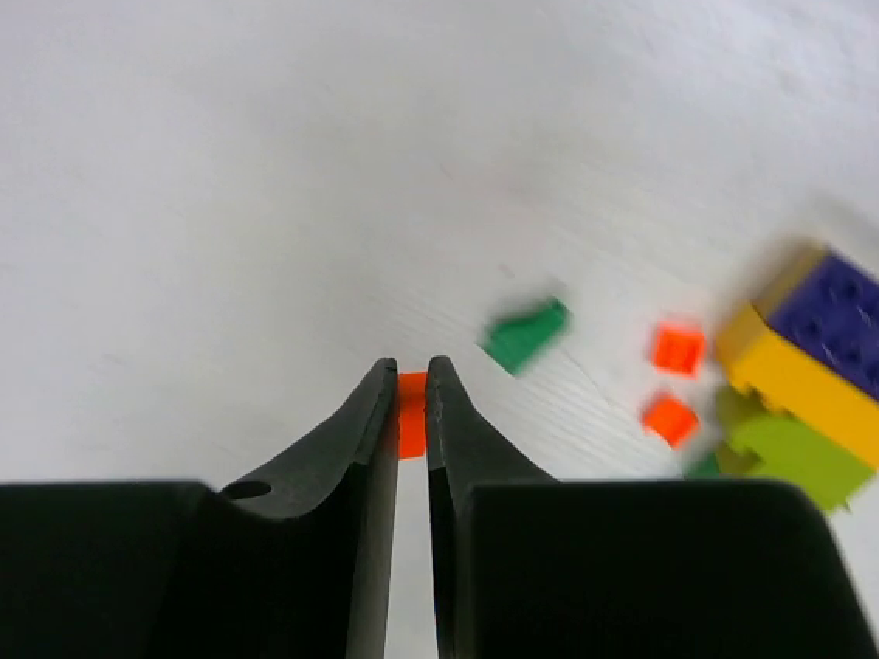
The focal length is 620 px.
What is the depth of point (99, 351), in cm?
30.6
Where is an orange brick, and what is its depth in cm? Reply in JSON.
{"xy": [411, 417], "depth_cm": 14.6}
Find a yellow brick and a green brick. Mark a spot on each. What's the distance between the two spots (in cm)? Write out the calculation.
Yellow brick: at (799, 382), depth ≈ 20.4 cm
Green brick: at (526, 335), depth ≈ 23.7 cm
Gap in the image plane ≈ 8.8 cm
Depth gap = 23.7 − 20.4 = 3.3 cm
Distance = √(gap in the image plane² + depth gap²) = √(8.8² + 3.3²) = 9.4 cm
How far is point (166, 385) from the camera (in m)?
0.303
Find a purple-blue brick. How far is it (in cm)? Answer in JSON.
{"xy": [867, 321], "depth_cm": 19.6}
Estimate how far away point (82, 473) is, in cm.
33.7
